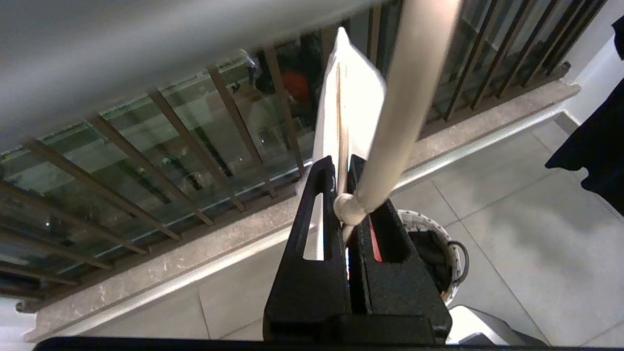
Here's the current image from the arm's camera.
(1) Guess how far the spot at (477, 85) is from the lens.
Solution: Relative to the camera, the spot at (477, 85) sits at a depth of 1.25 m.
(2) Checking: how far is the spot at (477, 85) from the spot at (534, 193)?
Solution: The spot at (534, 193) lies at a distance from the spot at (477, 85) of about 0.61 m.
(3) Tell me the distance from the viewpoint to the spot at (177, 289).
Solution: As far as I can tell, the spot at (177, 289) is 1.39 m from the camera.
(4) What depth does the camera see the spot at (544, 242) at?
Solution: Seen from the camera, the spot at (544, 242) lies at a depth of 1.36 m.
(5) Depth of the spot at (139, 291) from the viewer?
Solution: The camera depth at the spot at (139, 291) is 1.22 m.
(6) Order the spot at (584, 46) and the spot at (534, 193) by distance to the camera: which is closest?
Solution: Of the spot at (584, 46) and the spot at (534, 193), the shallower in depth is the spot at (584, 46).
(7) The spot at (88, 281) — depth?
Solution: The spot at (88, 281) sits 1.22 m from the camera.
